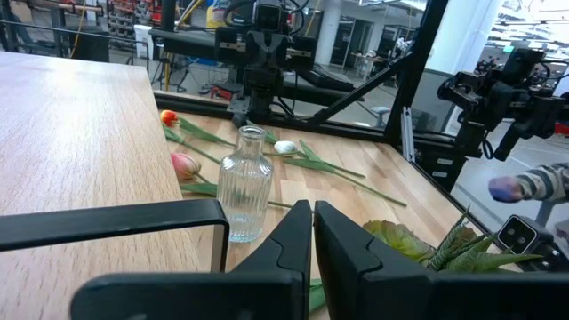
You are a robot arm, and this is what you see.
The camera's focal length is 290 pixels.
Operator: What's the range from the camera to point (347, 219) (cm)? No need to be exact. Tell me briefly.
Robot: Point (347, 219) appears at a camera distance of 9 centimetres.
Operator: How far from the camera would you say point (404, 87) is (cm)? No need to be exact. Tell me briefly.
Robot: Point (404, 87) lies at roughly 75 centimetres from the camera.
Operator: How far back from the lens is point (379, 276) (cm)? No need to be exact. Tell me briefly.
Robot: The z-distance from the camera to point (379, 276) is 6 centimetres.
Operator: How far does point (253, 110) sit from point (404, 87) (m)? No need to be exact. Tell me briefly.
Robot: The distance separating point (404, 87) and point (253, 110) is roughly 0.40 metres.
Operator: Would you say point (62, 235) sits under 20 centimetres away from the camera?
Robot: yes
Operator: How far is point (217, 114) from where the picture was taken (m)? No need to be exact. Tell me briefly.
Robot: From where the picture was taken, point (217, 114) is about 0.77 metres away.
